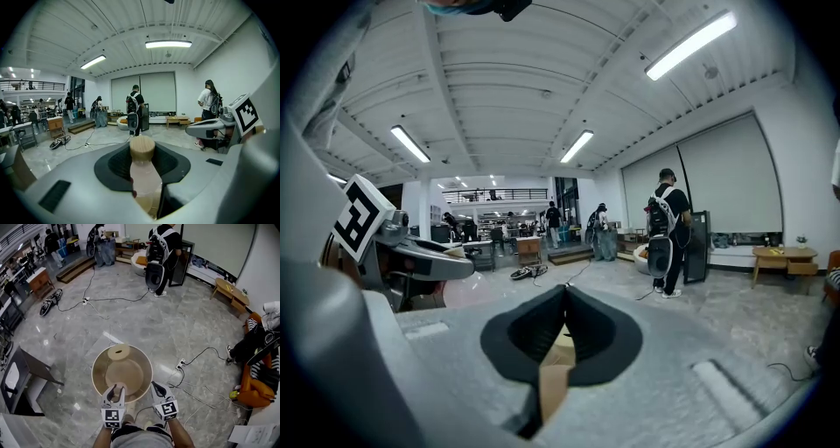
The 3D distance between the spot at (674, 297) and the spot at (579, 242) comes to 446 cm.
The camera is separated from the spot at (638, 155) by 304 cm.
Relative to the camera, the spot at (479, 271) sits at a depth of 316 cm.
Measured from the camera, the spot at (674, 297) is 125 cm away.
The depth at the spot at (501, 259) is 362 cm.
The spot at (587, 104) has a depth from the camera of 166 cm.
From the viewpoint of this photo, the spot at (579, 242) is 565 cm away.
